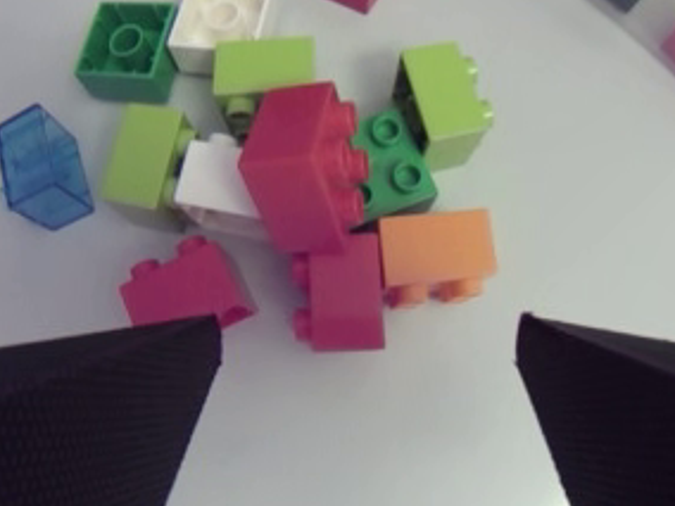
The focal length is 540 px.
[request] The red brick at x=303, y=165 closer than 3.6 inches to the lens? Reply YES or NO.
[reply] NO
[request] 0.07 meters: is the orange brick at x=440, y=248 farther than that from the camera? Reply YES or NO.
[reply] YES
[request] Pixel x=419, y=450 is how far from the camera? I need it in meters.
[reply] I'd say 0.165 meters.
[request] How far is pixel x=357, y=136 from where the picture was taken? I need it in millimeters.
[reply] It's about 164 millimeters away.
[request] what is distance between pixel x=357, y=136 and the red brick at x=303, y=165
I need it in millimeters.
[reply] The distance is about 50 millimeters.
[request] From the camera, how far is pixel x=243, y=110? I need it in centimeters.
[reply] It's about 15.8 centimeters away.
